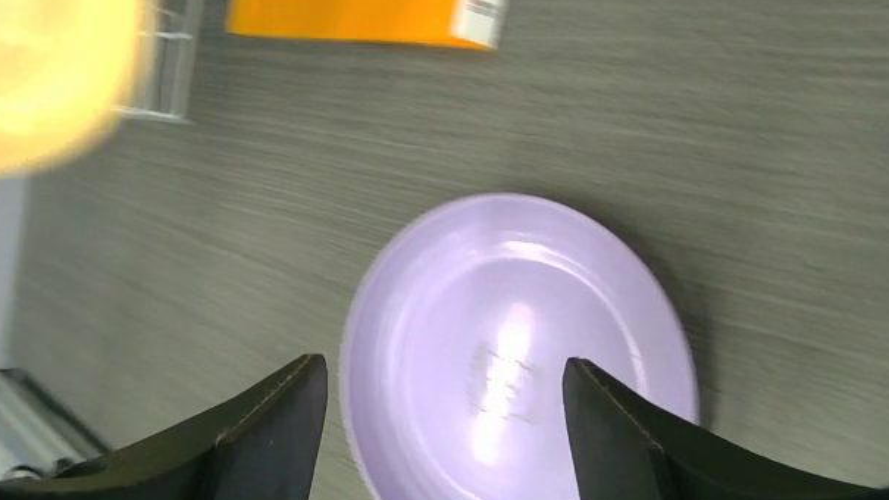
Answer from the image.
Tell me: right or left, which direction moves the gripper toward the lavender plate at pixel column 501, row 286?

Right

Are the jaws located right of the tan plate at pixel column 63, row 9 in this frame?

Yep

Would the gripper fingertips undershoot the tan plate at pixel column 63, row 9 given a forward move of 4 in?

Yep

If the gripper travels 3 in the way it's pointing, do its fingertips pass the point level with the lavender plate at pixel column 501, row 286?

Nope

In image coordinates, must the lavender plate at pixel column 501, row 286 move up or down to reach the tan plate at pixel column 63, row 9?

Up

